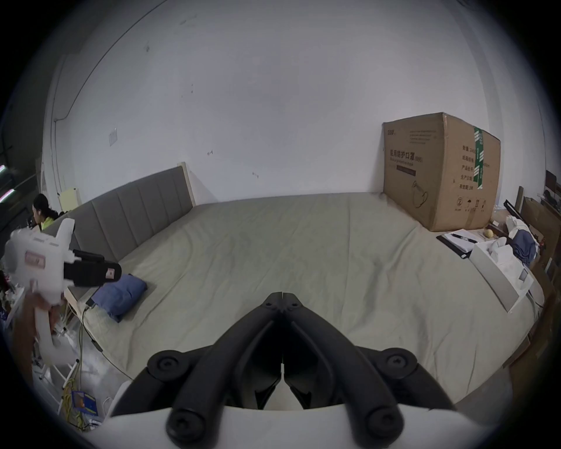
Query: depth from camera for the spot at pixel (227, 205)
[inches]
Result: around 44.4 inches
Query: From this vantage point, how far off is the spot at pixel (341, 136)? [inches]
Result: around 37.5 inches
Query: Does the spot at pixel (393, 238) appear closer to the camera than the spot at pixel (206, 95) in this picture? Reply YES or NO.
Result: YES
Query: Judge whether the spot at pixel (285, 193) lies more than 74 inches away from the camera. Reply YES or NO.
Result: NO
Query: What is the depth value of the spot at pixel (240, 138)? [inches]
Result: around 41.4 inches
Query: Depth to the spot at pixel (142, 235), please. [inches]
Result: around 30.1 inches
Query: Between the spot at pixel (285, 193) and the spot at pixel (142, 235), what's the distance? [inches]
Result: around 38.9 inches
